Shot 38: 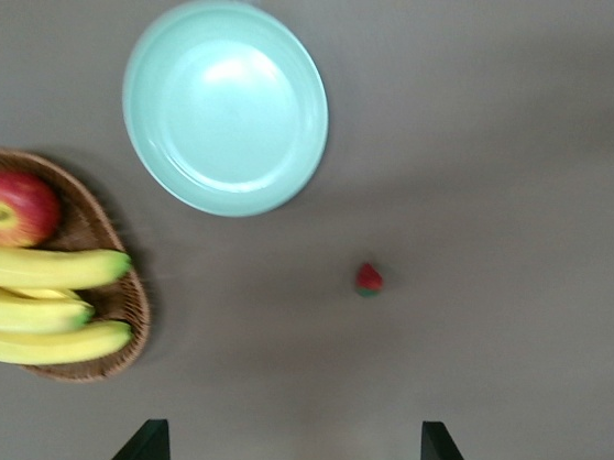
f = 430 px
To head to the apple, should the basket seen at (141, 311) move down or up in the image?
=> up
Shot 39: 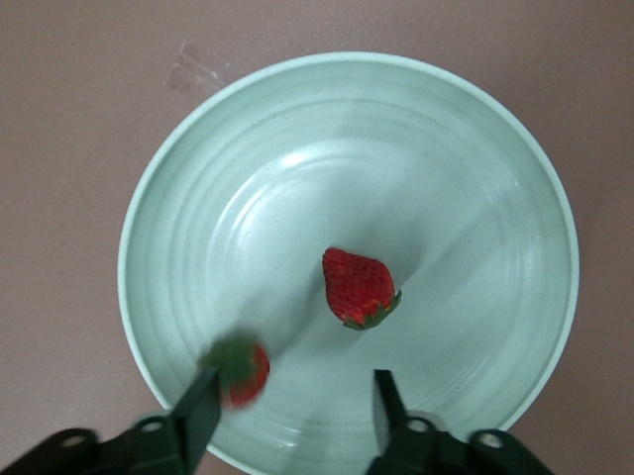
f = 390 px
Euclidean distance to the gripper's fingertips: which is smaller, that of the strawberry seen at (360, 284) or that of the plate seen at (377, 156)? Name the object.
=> strawberry
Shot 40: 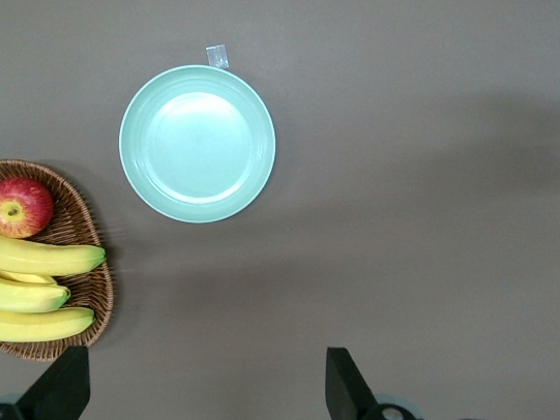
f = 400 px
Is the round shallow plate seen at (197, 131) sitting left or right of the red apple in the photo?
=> right
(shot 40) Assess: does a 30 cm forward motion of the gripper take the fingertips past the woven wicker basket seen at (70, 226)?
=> nope
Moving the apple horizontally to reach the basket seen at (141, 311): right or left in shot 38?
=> right
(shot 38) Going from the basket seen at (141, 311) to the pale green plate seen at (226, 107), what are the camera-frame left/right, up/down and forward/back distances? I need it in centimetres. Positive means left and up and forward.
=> (-11.3, 21.3, -6.5)
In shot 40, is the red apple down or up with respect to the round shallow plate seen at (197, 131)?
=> down
